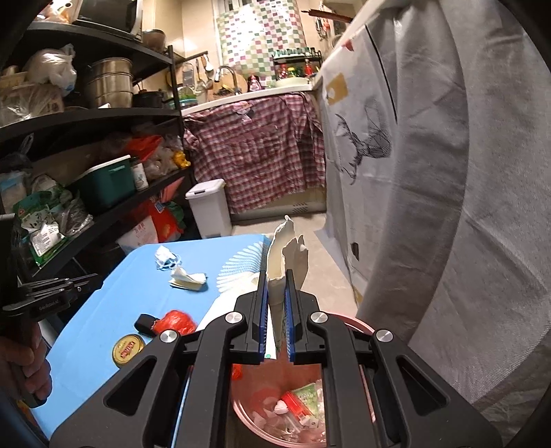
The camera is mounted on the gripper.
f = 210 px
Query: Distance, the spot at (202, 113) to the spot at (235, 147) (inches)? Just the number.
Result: 11.9
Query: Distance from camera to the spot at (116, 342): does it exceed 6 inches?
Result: yes
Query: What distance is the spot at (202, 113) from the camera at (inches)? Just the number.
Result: 42.6
